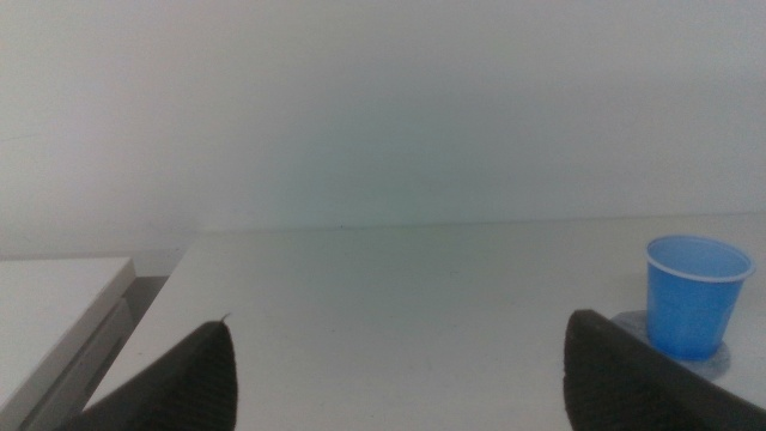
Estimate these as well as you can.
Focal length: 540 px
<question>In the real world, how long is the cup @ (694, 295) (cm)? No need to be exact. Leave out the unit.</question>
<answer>9</answer>
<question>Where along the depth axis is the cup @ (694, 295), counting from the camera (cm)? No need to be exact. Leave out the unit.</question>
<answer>39</answer>
